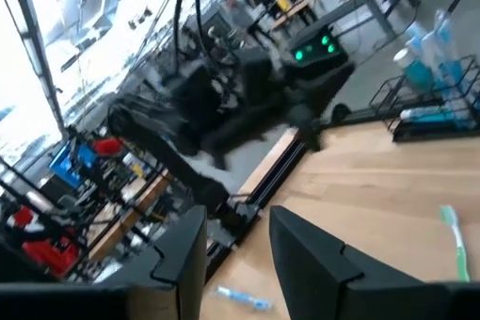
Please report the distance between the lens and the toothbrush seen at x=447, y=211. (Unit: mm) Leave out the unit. 420
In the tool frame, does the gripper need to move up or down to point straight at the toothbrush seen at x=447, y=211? down
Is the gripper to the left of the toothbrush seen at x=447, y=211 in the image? yes
